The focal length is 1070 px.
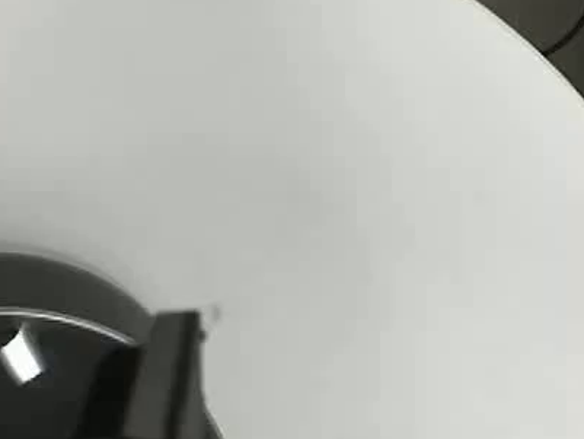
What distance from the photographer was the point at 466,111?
0.630 m

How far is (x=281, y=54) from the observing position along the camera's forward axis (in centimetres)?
59.4

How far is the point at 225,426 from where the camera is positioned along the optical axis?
661 millimetres

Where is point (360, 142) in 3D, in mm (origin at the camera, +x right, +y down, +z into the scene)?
(40, -45, 621)

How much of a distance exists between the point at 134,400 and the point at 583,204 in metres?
0.575

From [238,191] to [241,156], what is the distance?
2.1cm

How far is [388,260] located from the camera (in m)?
0.651

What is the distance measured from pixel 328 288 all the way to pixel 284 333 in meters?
0.038

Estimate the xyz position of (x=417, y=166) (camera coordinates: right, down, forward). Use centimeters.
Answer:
(7.4, -3.1, 63.5)

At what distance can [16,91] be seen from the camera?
56.7 centimetres

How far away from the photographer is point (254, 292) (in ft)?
2.087

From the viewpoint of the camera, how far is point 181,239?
616 mm

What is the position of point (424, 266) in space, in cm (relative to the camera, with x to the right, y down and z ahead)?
(8.1, 2.9, 65.7)

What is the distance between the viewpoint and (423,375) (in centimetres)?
68.3

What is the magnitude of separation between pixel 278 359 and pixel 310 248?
2.90 inches

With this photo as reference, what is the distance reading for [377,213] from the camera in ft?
2.096
